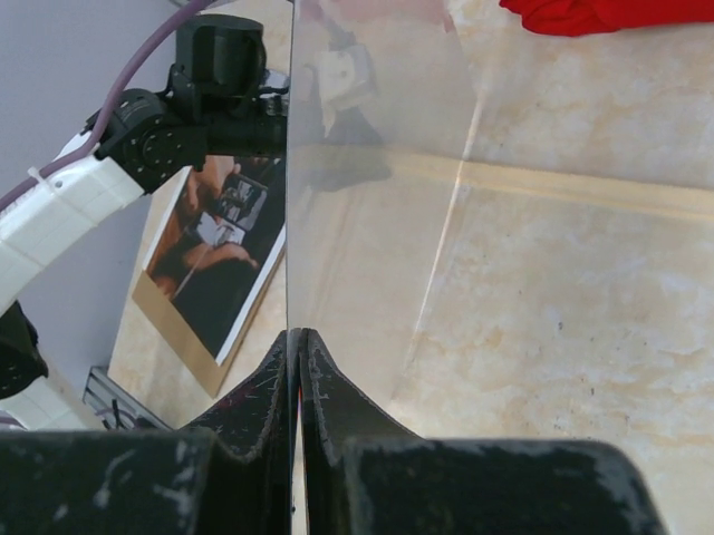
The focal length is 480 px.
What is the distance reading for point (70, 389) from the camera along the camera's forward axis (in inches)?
19.76

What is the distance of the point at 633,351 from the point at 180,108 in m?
0.412

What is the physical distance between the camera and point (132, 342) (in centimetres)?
82.0

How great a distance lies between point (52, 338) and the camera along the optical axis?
829mm

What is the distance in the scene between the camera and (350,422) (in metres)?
0.079

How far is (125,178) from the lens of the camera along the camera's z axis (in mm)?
380

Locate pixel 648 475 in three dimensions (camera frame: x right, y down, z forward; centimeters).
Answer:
(21.2, 15.2, 36.9)

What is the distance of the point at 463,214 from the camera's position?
1.615ft

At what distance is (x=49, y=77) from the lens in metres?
0.742

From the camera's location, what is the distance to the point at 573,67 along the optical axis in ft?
1.488

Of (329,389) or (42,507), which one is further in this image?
(329,389)

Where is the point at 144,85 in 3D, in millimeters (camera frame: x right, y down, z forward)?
(-394, -338, 859)

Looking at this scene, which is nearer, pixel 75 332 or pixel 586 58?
pixel 586 58

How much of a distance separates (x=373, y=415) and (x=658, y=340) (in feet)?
1.222

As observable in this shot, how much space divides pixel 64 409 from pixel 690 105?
0.641m

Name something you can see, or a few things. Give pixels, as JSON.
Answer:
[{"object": "clear pane", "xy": [531, 279]}]

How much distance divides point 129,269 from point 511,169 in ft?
2.425

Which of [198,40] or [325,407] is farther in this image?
[198,40]
